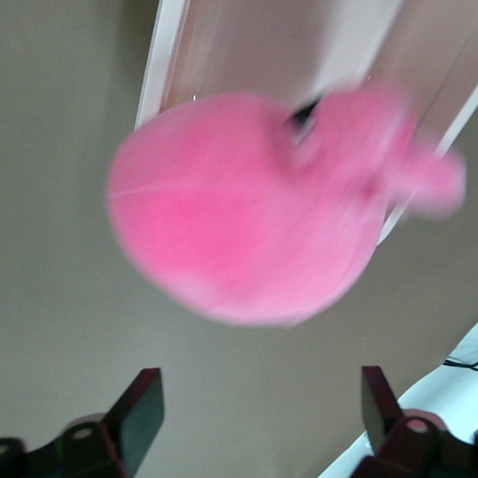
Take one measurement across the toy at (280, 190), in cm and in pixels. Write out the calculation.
Actual size ≈ 13.9 cm
Endpoints: (210, 98), (352, 283)
Apparent size = √((352 − 210)² + (283 − 98)²) = 233 px
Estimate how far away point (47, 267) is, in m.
0.49
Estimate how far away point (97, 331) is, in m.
0.58
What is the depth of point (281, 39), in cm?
36.8
